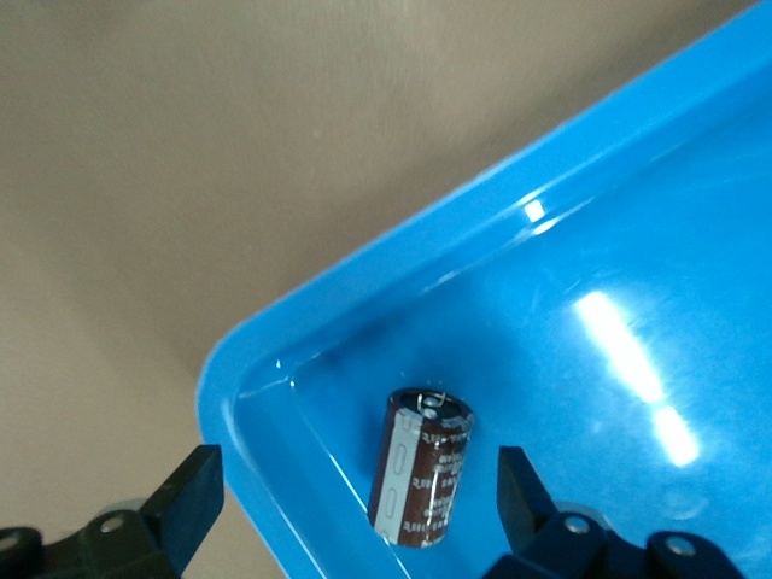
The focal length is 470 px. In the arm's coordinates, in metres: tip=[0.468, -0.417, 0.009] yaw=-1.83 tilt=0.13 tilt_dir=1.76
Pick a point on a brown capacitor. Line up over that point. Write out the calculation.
Brown capacitor: pixel (423, 467)
Where the gripper would land: (368, 448)
Gap right in the image ≈ 0.023 m
Gap up in the image ≈ 0.010 m (measured in the arm's xy plane; from this camera angle, the point appears below the landing spot)
Image right, in the arm's axes = (cos(yaw), sin(yaw)) = (cos(-1.83), sin(-1.83)) = (-0.256, -0.967)
Image up, in the arm's axes = (-sin(yaw), cos(yaw)) = (0.967, -0.256)
Move = gap right × image right + gap up × image up = 0.023 × (-0.256, -0.967) + 0.010 × (0.967, -0.256) = (0.004, -0.025) m
Target = tip + move = (0.468, -0.417) + (0.004, -0.025) = (0.472, -0.442) m
Distance to move = √(0.004² + (-0.025)²) = 0.025 m
Lined up before the move (within 0.02 m)? 0.025 ≥ 0.02, so no
